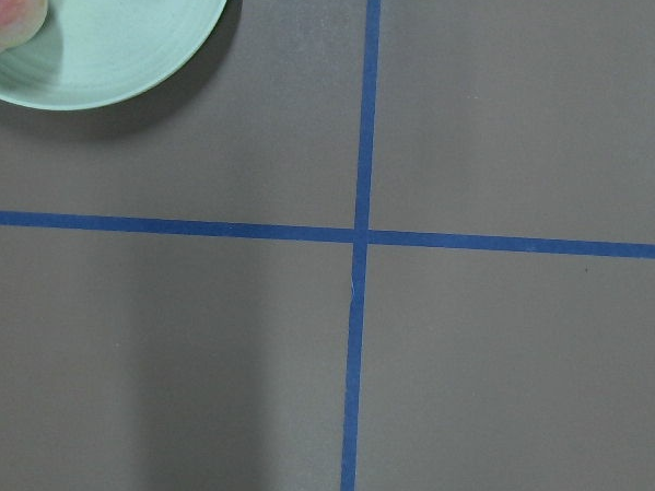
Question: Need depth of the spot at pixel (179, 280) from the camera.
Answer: I'd estimate 36.1 cm.

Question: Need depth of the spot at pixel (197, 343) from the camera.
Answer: I'd estimate 36.1 cm.

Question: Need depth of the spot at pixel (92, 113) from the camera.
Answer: I'd estimate 36.1 cm.

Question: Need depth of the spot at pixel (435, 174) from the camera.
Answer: I'd estimate 36.4 cm.

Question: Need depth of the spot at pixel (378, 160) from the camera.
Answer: I'd estimate 36.4 cm.

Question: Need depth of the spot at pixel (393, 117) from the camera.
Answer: I'd estimate 36.4 cm.

